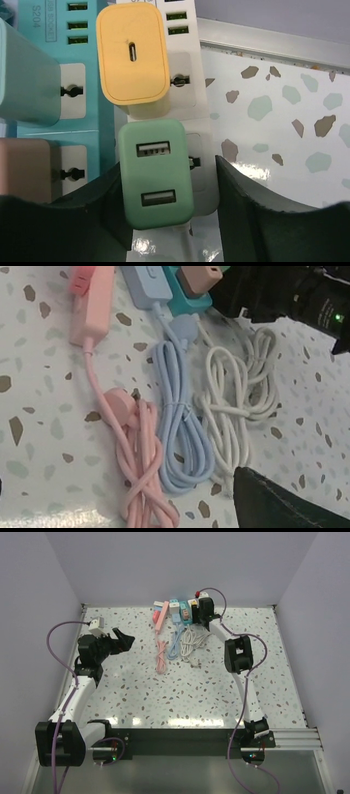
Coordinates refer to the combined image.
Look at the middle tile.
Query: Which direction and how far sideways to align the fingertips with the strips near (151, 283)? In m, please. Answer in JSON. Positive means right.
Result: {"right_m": 0.028}
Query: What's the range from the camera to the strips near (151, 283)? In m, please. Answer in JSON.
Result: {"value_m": 0.485}
